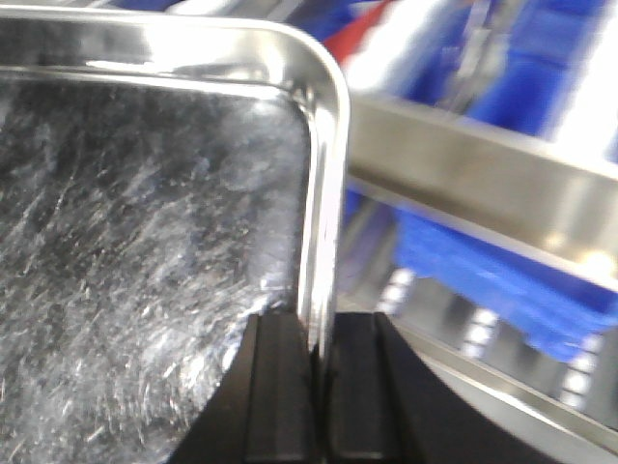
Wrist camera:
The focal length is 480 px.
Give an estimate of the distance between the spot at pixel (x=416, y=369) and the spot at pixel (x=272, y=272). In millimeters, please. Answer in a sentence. In the real scene, the spot at pixel (x=416, y=369) and the spot at pixel (x=272, y=272) are separated by 79 mm, point to point.
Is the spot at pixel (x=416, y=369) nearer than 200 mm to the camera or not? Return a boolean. True
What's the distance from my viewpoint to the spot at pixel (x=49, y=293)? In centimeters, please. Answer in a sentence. Seen from the camera, the spot at pixel (x=49, y=293) lies at a depth of 17 cm.
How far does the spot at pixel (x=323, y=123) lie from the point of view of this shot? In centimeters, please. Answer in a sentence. The camera sees the spot at pixel (x=323, y=123) at a depth of 17 cm.
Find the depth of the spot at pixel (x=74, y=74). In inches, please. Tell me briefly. The spot at pixel (x=74, y=74) sits 7 in from the camera.
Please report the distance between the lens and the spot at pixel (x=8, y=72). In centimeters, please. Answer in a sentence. The distance between the lens and the spot at pixel (x=8, y=72) is 18 cm.
